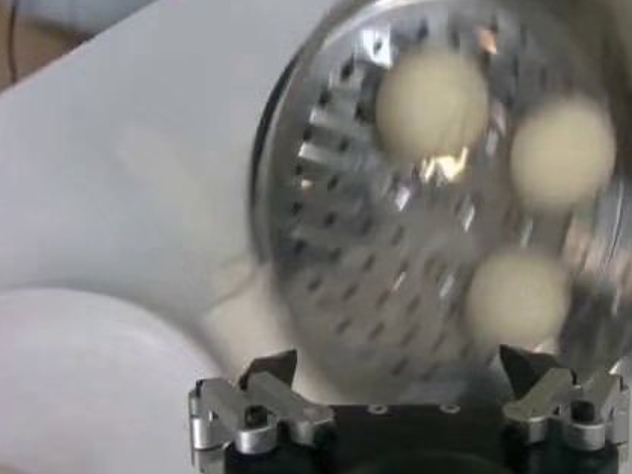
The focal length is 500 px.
1. How wide is the baozi at column 430, row 103, so I know how far to open the claw?
Options: 2.9 inches | 5.5 inches | 1.5 inches | 0.8 inches
2.9 inches
2. The tray at column 347, row 243 from the baozi at column 430, row 103, distance?
Options: 6.7 inches | 4.2 inches
4.2 inches
3. Please report the distance between the lens and the baozi at column 430, row 103.
Options: 12.2 inches | 26.0 inches
12.2 inches
